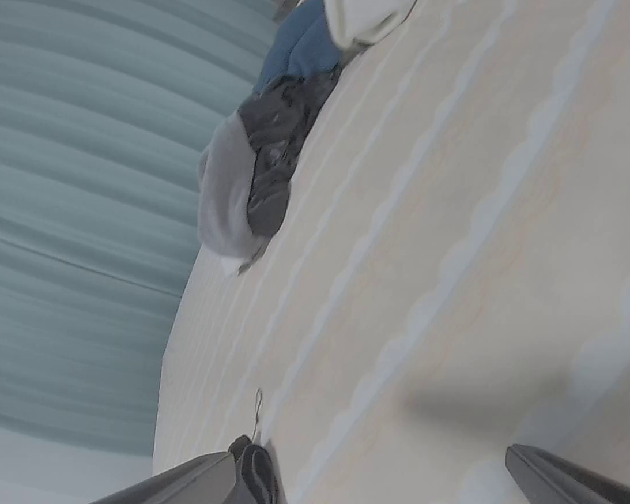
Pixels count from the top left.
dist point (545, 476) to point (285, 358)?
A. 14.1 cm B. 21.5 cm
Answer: B
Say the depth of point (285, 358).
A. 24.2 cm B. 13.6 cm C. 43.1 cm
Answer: A
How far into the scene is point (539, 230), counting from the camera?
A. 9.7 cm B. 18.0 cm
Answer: A
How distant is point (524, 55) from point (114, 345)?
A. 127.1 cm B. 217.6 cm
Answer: B
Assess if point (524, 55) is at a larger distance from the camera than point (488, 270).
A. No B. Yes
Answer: B
